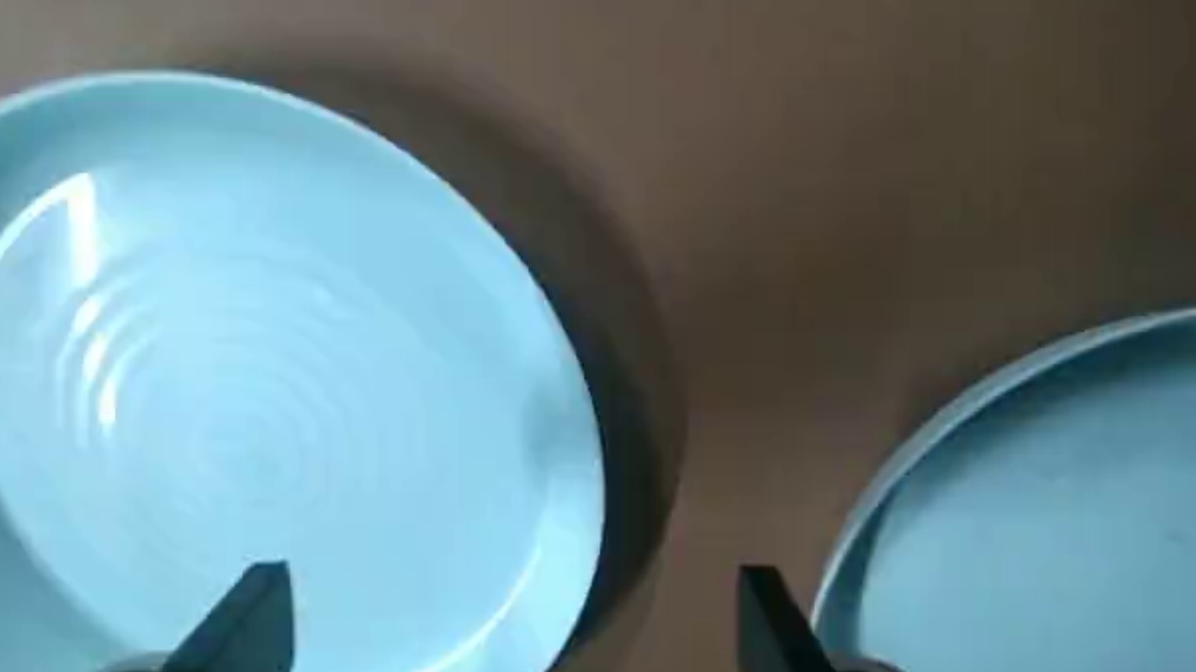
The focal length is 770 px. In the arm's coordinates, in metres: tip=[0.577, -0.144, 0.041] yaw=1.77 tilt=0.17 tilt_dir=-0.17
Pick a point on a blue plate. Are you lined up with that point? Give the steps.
Blue plate: at (239, 338)
Where the gripper would land: (538, 479)
Gap right in the image ≈ -0.074 m
Gap up in the image ≈ 0.035 m
Image right, in the arm's axes = (cos(yaw), sin(yaw)) = (cos(1.77), sin(1.77)) = (-0.198, 0.980)
Image up, in the arm's axes = (-sin(yaw), cos(yaw)) = (-0.980, -0.198)
Move = gap right × image right + gap up × image up = -0.074 × (-0.198, 0.980) + 0.035 × (-0.980, -0.198) = (-0.020, -0.079) m
New position = tip + move = (0.577, -0.144) + (-0.020, -0.079) = (0.557, -0.223) m
Distance to move = √((-0.020)² + (-0.079)²) = 0.081 m
Lined up (within 0.02 m)? 0.081 ≥ 0.02, so no
